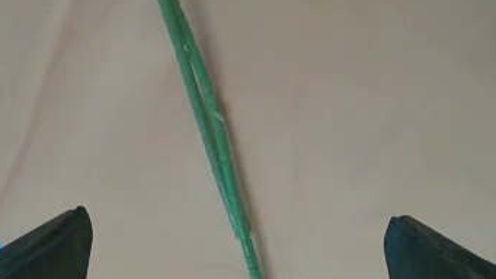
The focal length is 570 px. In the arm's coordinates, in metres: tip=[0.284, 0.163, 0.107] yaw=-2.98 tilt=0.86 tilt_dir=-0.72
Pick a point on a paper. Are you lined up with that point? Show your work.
Paper: pixel (445, 9)
Where the gripper would land if it went straight down: (380, 156)
Gap right in the image ~ 0.020 m
Gap up in the image ~ 0.055 m
Image right, in the arm's axes = (cos(yaw), sin(yaw)) = (cos(-2.98), sin(-2.98)) = (-0.987, -0.161)
Image up, in the arm's axes = (-sin(yaw), cos(yaw)) = (0.161, -0.987)
Move = gap right * image right + gap up * image up = 0.020 * (-0.987, -0.161) + 0.055 * (0.161, -0.987) = (-0.011, -0.058) m
New position = tip + move = (0.284, 0.163) + (-0.011, -0.058) = (0.273, 0.105) m
Length of the move = sqrt((-0.011)**2 + (-0.058)**2) = 0.059 m
Lined up (within 0.02 m)? 0.059 >= 0.02, so no
